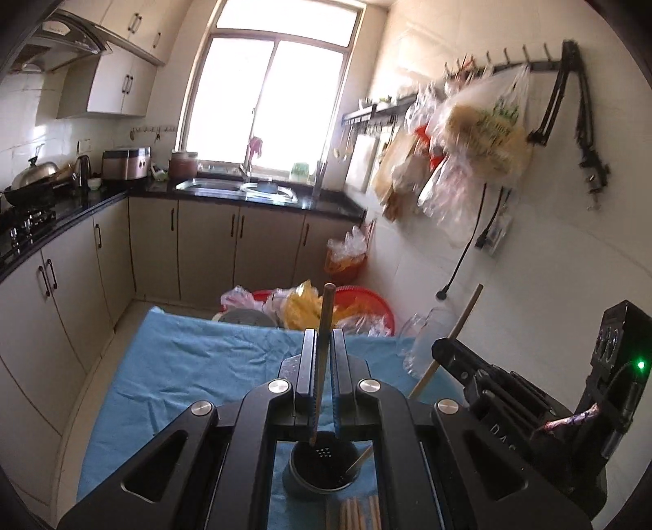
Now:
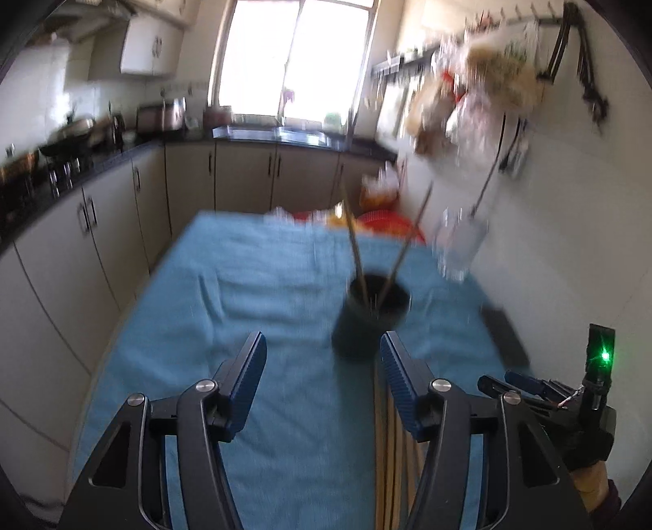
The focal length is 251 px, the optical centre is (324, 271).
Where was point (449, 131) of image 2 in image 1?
[422, 201]
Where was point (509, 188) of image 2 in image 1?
[487, 269]
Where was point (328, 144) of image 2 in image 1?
[294, 200]
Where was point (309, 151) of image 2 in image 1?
[274, 210]
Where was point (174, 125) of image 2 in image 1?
[138, 175]
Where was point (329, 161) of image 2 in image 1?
[294, 220]
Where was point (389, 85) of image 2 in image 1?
[360, 133]
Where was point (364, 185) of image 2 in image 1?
[329, 248]
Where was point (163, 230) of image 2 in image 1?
[127, 285]
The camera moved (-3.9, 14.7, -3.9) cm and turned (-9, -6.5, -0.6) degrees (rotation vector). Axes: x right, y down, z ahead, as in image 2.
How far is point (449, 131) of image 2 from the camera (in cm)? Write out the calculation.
In image 1: (422, 201)
Lens distortion: too large to triangulate
Depth by eye ≈ 63.0 cm
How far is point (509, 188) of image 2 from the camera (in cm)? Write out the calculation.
In image 1: (487, 269)
Lens distortion: too large to triangulate
Depth by eye ≈ 54.9 cm
